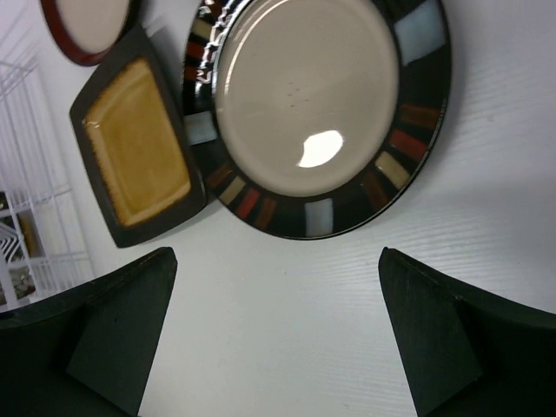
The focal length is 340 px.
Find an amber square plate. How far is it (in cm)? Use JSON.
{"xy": [140, 152], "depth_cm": 39.1}
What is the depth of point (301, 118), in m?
0.264
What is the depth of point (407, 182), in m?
0.210
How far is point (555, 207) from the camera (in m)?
0.191
